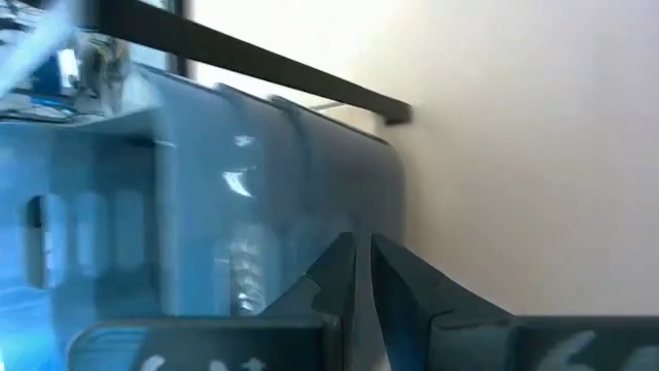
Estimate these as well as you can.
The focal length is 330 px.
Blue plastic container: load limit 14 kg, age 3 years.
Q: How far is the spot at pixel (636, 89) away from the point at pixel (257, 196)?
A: The 3D distance between the spot at pixel (636, 89) and the point at pixel (257, 196) comes to 17.6 cm.
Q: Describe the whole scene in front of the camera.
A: A glossy blue-grey plastic container with slots in its side fills the left part of the view, beside a plain pale surface on the right. A dark bar runs diagonally across the top, and blurry shiny items can be seen at the upper left. Two dark gripper fingers reach in from the bottom edge.
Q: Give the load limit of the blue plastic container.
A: The load limit of the blue plastic container is 14 kg.
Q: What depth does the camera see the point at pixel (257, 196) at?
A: The range from the camera to the point at pixel (257, 196) is 11.5 cm.
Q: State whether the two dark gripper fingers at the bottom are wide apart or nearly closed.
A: The gripper fingers are nearly closed, with only a narrow gap between their tips.
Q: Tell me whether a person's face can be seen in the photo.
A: No, no face is visible.
